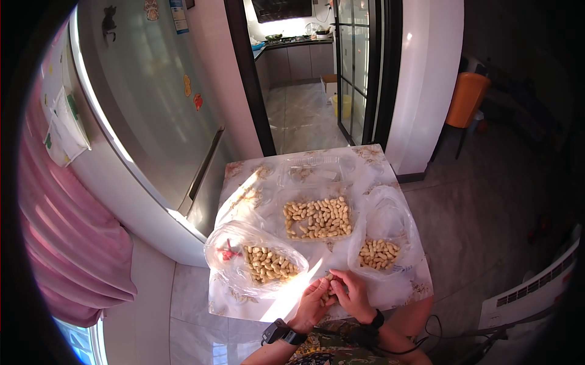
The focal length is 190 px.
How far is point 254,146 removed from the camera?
3.380 ft

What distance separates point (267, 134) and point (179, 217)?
69.3cm

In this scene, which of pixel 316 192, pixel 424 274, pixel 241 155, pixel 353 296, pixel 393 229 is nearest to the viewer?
pixel 353 296

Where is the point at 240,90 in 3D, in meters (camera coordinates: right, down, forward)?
(-0.301, -0.425, 0.791)

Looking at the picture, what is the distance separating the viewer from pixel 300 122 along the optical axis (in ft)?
6.314

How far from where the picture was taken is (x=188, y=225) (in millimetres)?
510

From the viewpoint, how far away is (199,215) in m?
0.601

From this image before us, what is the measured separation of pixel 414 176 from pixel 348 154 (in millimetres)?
844

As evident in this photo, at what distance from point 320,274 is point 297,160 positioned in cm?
41.7

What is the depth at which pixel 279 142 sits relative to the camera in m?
1.727

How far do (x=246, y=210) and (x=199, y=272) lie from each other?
2.798ft

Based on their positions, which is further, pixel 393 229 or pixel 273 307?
pixel 393 229

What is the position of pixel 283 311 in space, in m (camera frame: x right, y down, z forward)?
(-0.047, 0.330, 0.377)

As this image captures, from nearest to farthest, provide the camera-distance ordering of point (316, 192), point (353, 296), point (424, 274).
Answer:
1. point (353, 296)
2. point (424, 274)
3. point (316, 192)

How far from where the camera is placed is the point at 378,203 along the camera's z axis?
501 mm

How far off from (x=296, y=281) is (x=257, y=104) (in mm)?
810

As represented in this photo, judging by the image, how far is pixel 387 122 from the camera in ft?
3.314

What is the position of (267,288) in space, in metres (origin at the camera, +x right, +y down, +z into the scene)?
(-0.085, 0.261, 0.384)

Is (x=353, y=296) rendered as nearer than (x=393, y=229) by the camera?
Yes

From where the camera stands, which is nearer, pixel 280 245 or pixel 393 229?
pixel 280 245

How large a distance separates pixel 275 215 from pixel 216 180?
295mm

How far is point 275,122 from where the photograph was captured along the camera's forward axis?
196.2 centimetres

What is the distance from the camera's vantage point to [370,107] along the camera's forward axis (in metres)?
1.013
